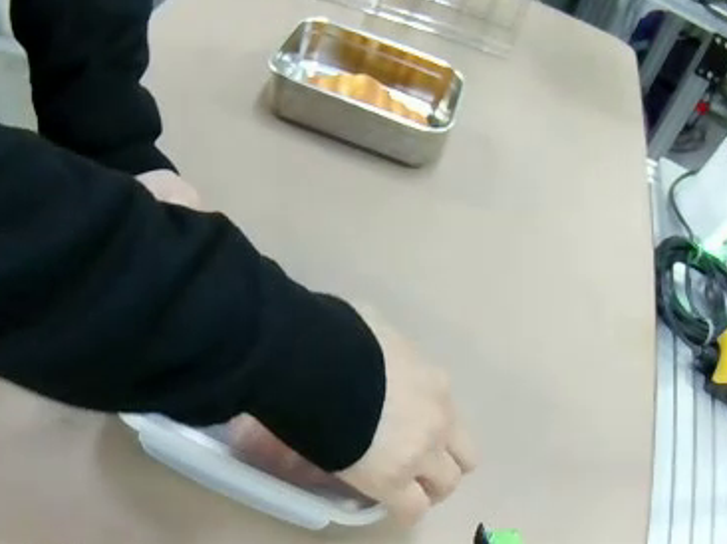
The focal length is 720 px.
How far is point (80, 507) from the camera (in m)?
0.443
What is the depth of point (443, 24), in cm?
84.2
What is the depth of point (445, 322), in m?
0.571
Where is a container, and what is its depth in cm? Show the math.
Location: (368, 90)
Opposite edges: (274, 56), (453, 123)
Size in pixels = sqrt((453 - 274)^2 + (123 - 56)^2) = 191 px
Actual size: about 19.3 cm
Distance from the camera = focal length * actual size / size in pixels = 720 * 19.3 / 191 = 72.8 cm
